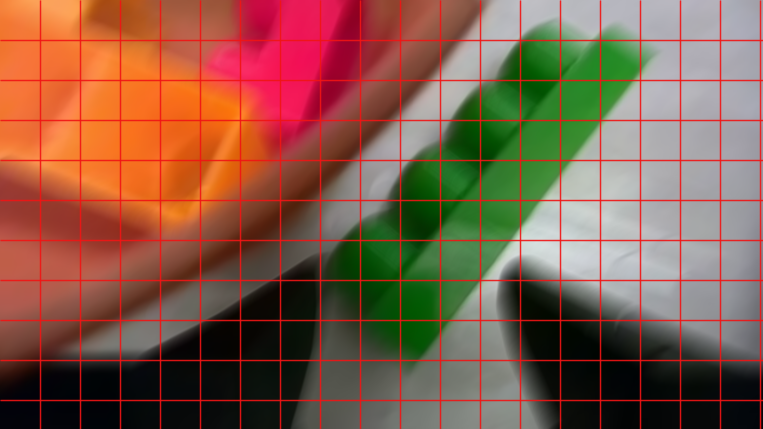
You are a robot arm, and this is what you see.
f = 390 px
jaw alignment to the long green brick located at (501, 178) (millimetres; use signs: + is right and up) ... 28, 23
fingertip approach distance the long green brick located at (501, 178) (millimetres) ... 26
